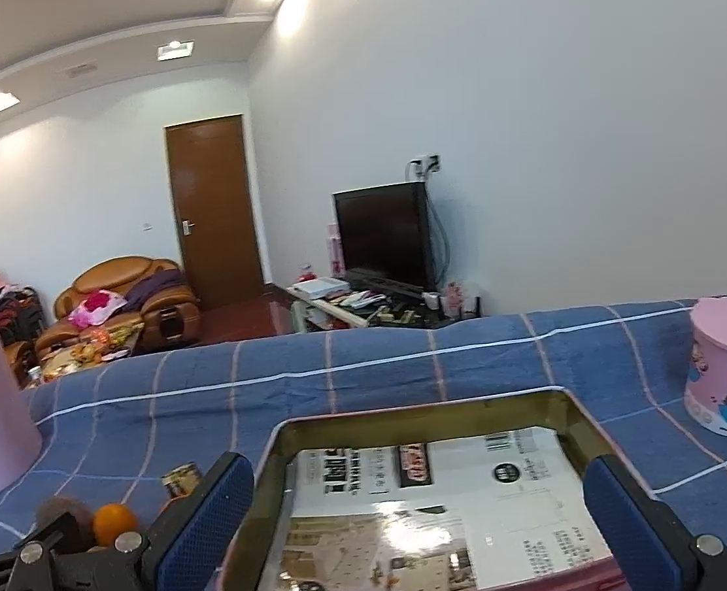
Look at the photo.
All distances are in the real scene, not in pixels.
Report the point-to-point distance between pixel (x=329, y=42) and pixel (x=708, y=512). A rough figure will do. 2.8 meters
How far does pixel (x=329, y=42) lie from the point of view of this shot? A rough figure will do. 2.2 meters
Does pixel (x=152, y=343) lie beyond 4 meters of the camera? Nope
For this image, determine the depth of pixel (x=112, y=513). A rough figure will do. 0.2 meters
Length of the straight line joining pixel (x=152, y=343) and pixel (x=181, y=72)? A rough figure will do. 3.0 meters
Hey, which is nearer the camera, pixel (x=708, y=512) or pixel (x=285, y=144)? Pixel (x=708, y=512)
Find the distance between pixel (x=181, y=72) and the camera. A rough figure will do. 3.7 meters
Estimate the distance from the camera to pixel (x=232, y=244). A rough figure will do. 4.2 meters
